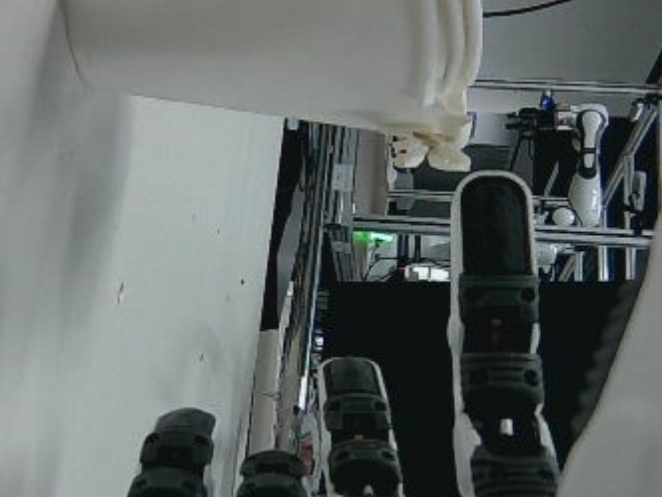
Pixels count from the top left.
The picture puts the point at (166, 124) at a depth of 362 mm.
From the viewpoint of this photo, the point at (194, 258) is 421 mm away.
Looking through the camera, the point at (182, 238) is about 397 mm away.
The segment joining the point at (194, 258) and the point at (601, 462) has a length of 352 mm.
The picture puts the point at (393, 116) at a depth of 256 mm.
